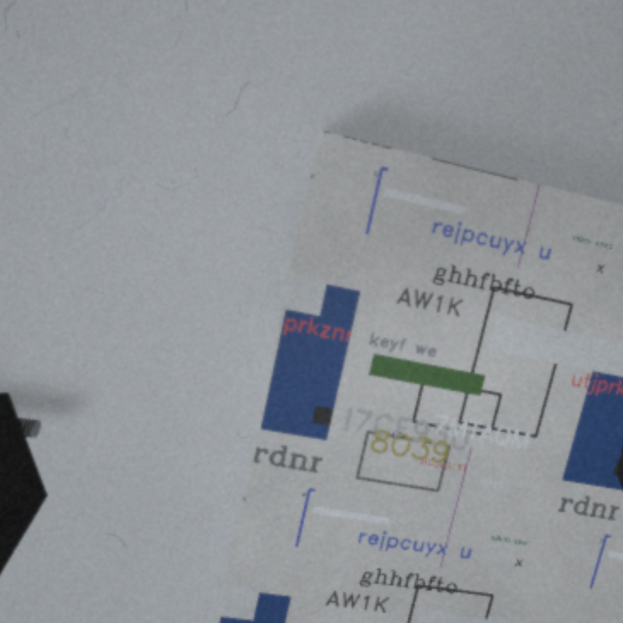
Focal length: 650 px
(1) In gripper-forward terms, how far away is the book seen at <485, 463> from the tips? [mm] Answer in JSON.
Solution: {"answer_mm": 31}
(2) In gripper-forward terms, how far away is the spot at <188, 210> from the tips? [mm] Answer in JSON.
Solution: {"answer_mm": 52}
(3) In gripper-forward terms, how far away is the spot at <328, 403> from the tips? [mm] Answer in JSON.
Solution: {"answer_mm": 33}
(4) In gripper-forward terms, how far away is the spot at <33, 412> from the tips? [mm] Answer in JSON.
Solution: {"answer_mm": 35}
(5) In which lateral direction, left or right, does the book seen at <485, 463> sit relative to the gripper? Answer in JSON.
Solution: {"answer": "right"}
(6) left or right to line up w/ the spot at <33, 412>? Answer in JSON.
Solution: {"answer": "left"}
